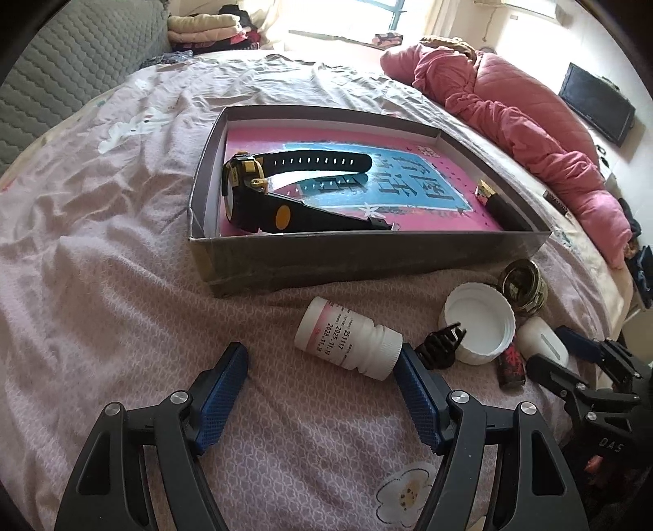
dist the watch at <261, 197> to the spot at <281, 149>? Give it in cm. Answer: About 13.2 cm.
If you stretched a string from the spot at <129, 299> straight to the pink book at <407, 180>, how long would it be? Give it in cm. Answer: 23.5 cm
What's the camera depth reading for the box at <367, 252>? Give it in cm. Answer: The camera is 12.0 cm from the box at <367, 252>.
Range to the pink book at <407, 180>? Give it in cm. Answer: The camera is 21.4 cm from the pink book at <407, 180>.
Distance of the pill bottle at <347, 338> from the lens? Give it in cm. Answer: About 10.4 cm from the camera.
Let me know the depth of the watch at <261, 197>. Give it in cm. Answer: It's roughly 11.4 cm from the lens.
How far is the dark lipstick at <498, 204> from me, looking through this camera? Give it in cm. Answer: About 20.0 cm.
